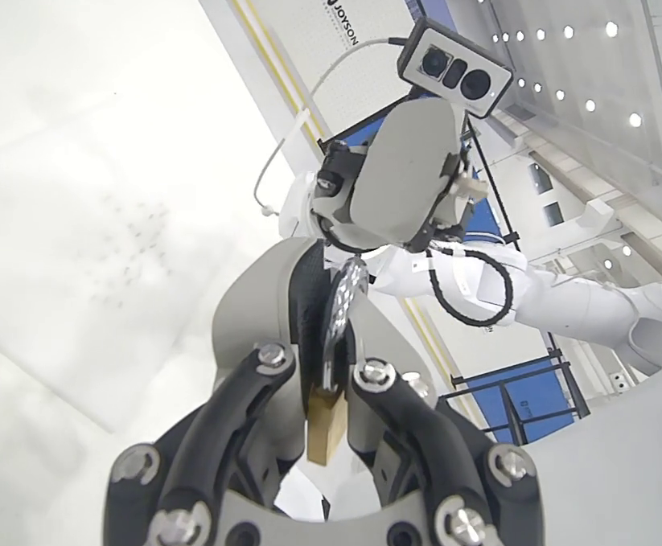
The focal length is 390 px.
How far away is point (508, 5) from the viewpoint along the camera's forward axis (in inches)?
288.14

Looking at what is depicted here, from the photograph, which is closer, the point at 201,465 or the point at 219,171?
the point at 201,465

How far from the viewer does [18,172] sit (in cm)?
27.8

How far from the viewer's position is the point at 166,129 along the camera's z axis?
0.452 metres

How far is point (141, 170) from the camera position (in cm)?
39.3

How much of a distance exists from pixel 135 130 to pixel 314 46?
9.450 ft

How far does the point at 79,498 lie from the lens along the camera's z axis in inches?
9.66

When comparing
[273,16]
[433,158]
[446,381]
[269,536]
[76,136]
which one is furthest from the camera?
[446,381]

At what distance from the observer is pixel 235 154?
0.582 meters

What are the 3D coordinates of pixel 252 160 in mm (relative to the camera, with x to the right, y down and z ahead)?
(-129, -185, 631)

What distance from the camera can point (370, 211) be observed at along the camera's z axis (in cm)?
16.4

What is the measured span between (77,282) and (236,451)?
0.281m

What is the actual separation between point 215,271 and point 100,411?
20.4 centimetres

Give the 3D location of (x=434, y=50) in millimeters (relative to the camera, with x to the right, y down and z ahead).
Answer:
(63, -134, 228)

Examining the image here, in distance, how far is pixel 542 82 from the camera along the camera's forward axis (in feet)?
25.077

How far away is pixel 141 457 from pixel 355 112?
10.756 ft

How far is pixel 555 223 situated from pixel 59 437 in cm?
772.2

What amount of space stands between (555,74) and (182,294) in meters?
9.254

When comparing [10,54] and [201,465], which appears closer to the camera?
[201,465]

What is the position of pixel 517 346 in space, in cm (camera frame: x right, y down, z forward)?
(193.7, 76.8, 393.8)

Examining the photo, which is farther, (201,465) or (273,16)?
(273,16)

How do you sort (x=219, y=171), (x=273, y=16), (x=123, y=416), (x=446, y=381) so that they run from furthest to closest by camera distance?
(x=446, y=381), (x=273, y=16), (x=219, y=171), (x=123, y=416)

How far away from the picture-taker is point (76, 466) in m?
0.251
